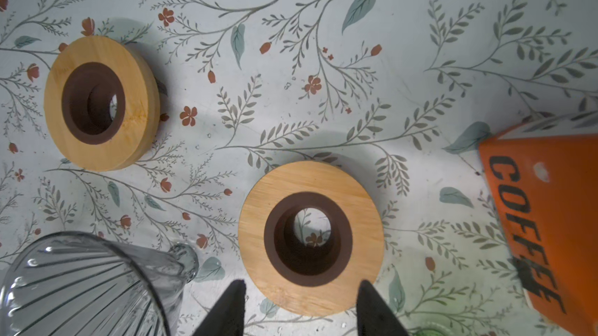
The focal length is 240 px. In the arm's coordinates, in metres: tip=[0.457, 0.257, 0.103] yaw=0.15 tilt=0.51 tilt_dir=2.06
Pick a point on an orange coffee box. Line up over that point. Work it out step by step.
Orange coffee box: pixel (565, 231)
Spot straight below the gripper: (321, 228)
Offset right in the picture: about 0.124 m
Offset up in the picture: about 0.018 m
Picture right, in the arm's axes = (cos(yaw), sin(yaw)) = (cos(0.15), sin(0.15)) = (0.989, 0.149)
Picture up, in the arm's axes = (-sin(yaw), cos(yaw)) = (-0.149, 0.989)
Move = offset right * picture right + offset up * picture up = 0.124 * (0.989, 0.149) + 0.018 * (-0.149, 0.989) = (0.120, 0.036) m
Target = tip + move = (0.457, 0.257) + (0.120, 0.036) = (0.577, 0.293) m
Length of the move = sqrt(0.120^2 + 0.036^2) = 0.125 m
Lined up before the move (within 0.02 m)? 0.125 >= 0.02, so no
